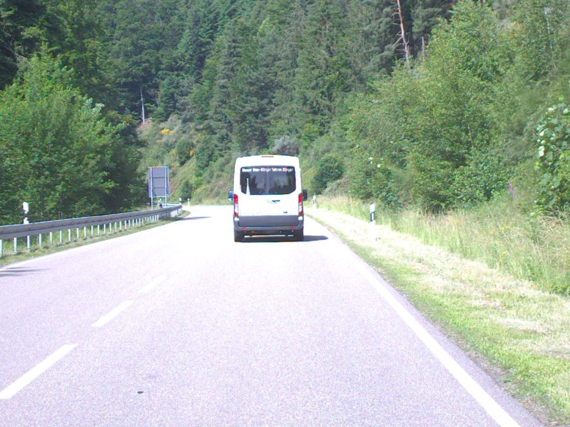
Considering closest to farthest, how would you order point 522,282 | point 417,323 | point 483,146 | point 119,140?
point 417,323 < point 522,282 < point 483,146 < point 119,140

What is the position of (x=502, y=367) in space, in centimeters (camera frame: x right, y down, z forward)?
(191, 134, 1389)

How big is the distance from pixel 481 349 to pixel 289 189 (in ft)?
94.0

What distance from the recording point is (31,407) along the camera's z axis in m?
11.1

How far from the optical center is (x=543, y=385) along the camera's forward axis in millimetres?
12351

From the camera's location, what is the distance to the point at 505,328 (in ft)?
56.1

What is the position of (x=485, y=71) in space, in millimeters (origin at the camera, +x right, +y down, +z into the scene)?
(6927, -4889, 54691)

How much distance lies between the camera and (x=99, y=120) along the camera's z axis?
76.4 metres

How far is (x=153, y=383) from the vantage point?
12535 millimetres

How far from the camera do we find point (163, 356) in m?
14.6

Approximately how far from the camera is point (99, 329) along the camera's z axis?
57.0 ft

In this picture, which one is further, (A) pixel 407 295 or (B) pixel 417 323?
(A) pixel 407 295

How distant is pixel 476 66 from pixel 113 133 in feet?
87.5

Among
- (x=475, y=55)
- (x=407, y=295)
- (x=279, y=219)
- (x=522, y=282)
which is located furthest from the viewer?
(x=475, y=55)

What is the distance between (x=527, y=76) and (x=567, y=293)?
32.5m

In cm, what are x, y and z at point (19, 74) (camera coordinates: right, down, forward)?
(-1337, -698, 7943)

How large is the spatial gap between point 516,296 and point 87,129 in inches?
1978

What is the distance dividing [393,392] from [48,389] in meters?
2.63

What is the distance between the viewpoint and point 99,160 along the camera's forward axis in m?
76.2

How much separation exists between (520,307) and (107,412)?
10.1m

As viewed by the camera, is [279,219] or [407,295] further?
[279,219]

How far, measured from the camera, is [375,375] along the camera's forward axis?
1307 cm

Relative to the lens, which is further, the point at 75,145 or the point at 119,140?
the point at 119,140
